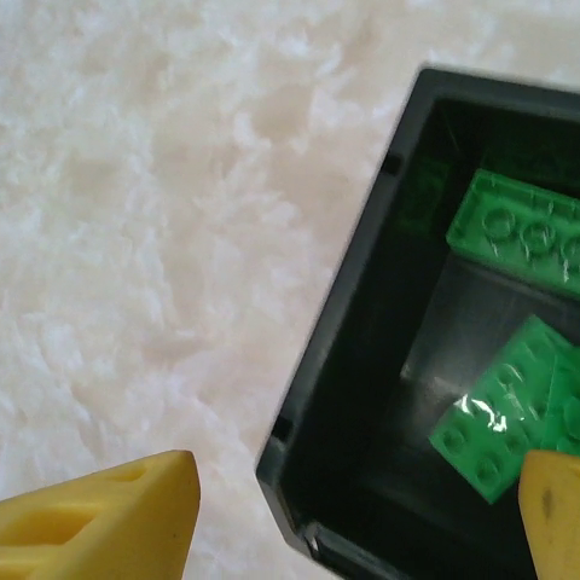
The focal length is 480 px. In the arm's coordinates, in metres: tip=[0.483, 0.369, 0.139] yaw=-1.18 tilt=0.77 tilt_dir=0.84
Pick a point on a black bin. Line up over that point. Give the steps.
Black bin: pixel (417, 319)
Going straight down, the gripper lands at: (455, 440)
Gap right in the image ≈ -0.016 m
Gap up in the image ≈ 0.050 m
Image right, in the arm's axes = (cos(yaw), sin(yaw)) = (cos(-1.18), sin(-1.18)) = (0.381, -0.925)
Image up, in the arm's axes = (-sin(yaw), cos(yaw)) = (0.925, 0.381)
Move = gap right · image right + gap up · image up = -0.016 · (0.381, -0.925) + 0.050 · (0.925, 0.381) = (0.040, 0.034) m
Target = tip + move = (0.483, 0.369) + (0.040, 0.034) = (0.523, 0.403) m
Length of the move = √(0.040² + 0.034²) = 0.052 m
Already lined up (within 0.02 m)? 0.052 ≥ 0.02, so no
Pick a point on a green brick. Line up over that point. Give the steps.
Green brick: pixel (564, 244)
Going straight down, the gripper lands at: (455, 440)
Gap right in the image ≈ 0.045 m
Gap up in the image ≈ 0.073 m
Image right, in the arm's axes = (cos(yaw), sin(yaw)) = (cos(-1.18), sin(-1.18)) = (0.381, -0.925)
Image up, in the arm's axes = (-sin(yaw), cos(yaw)) = (0.925, 0.381)
Move = gap right · image right + gap up · image up = 0.045 · (0.381, -0.925) + 0.073 · (0.925, 0.381) = (0.085, -0.014) m
Target = tip + move = (0.483, 0.369) + (0.085, -0.014) = (0.568, 0.355) m
Length of the move = √(0.085² + (-0.014)²) = 0.086 m
Already lined up (within 0.02 m)? 0.086 ≥ 0.02, so no
